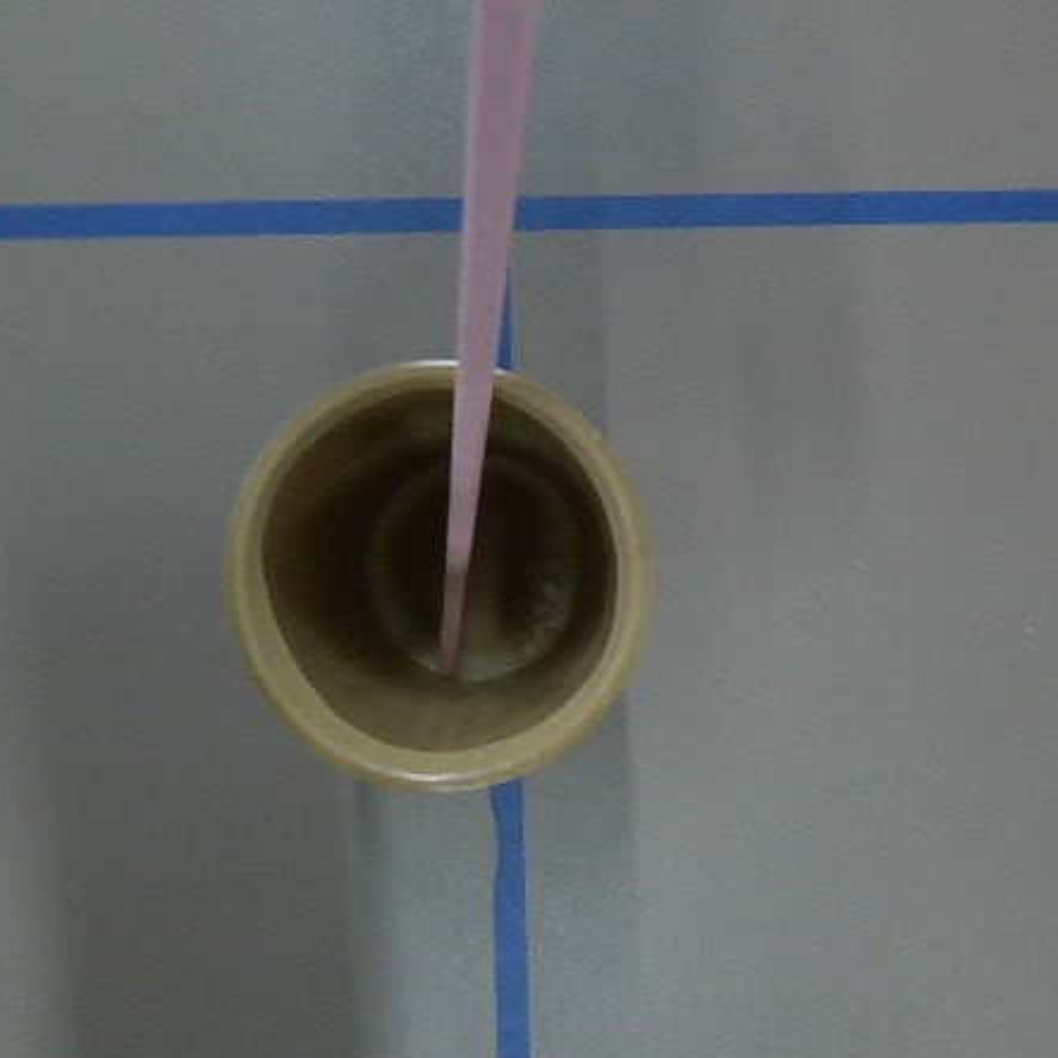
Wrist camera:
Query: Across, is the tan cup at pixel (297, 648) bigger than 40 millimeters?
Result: yes
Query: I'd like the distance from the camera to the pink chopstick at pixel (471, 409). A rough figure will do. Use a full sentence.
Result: The depth of the pink chopstick at pixel (471, 409) is 205 millimeters.
